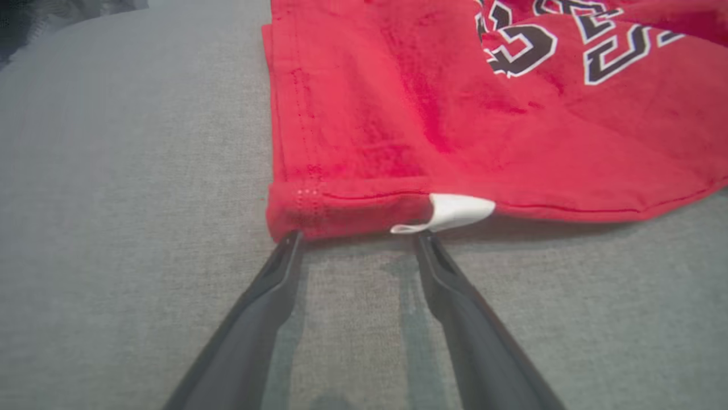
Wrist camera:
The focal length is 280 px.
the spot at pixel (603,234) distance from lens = 13.9 centimeters.
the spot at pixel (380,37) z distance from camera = 20.0 centimeters.
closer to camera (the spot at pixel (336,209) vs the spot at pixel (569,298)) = The spot at pixel (336,209).
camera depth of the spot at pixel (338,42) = 19.7 centimeters.
